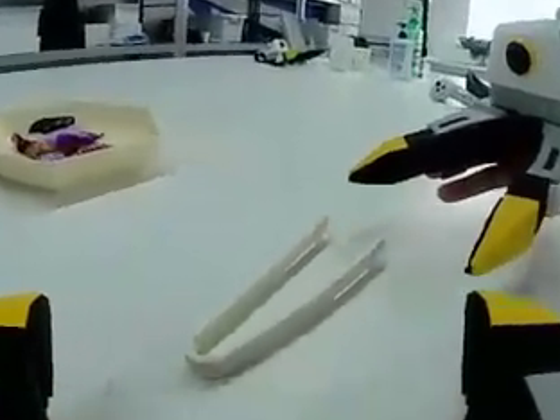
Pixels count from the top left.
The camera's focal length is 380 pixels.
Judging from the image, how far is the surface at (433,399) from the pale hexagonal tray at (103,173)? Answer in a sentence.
My estimate is 28.6 centimeters.
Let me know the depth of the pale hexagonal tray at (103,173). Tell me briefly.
Around 29.3 centimeters.
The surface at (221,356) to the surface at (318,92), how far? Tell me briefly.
Straight line: 72.5 centimeters.
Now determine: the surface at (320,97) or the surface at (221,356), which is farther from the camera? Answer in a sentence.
The surface at (320,97) is deeper.
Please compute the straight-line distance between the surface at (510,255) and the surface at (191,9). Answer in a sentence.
My estimate is 335.2 centimeters.
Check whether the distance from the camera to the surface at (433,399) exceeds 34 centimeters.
no
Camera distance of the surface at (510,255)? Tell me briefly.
Around 17.1 centimeters.
